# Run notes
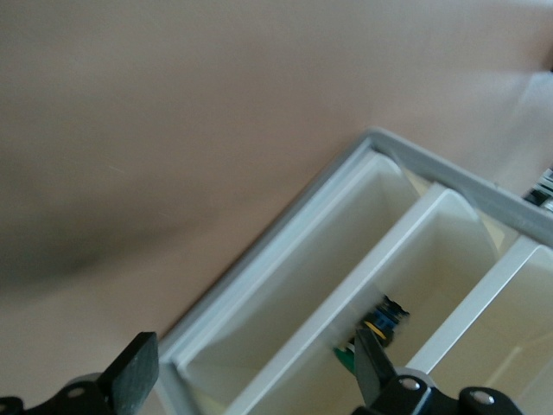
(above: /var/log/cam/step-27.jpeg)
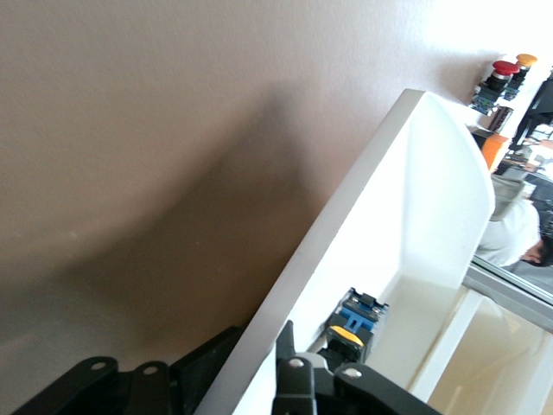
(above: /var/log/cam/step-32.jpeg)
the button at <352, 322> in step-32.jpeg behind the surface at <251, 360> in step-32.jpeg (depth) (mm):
117
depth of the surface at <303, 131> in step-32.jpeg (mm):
252
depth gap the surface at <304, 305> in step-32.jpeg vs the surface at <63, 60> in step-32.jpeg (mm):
92
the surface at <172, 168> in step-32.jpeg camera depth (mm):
180
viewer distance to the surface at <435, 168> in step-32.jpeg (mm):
241
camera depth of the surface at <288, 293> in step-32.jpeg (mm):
135
